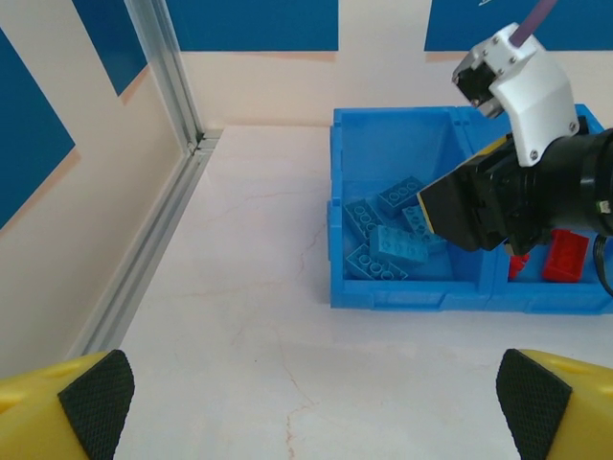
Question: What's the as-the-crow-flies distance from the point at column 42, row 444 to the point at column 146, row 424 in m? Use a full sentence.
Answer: The Euclidean distance from the point at column 42, row 444 to the point at column 146, row 424 measures 0.331 m.

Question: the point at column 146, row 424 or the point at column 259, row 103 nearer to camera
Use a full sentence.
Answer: Comparing the point at column 146, row 424 with the point at column 259, row 103, the nearer to the camera is the point at column 146, row 424.

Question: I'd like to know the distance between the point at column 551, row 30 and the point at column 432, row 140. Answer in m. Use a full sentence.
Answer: The segment joining the point at column 551, row 30 and the point at column 432, row 140 has a length of 0.226 m.

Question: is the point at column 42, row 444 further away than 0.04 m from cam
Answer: yep

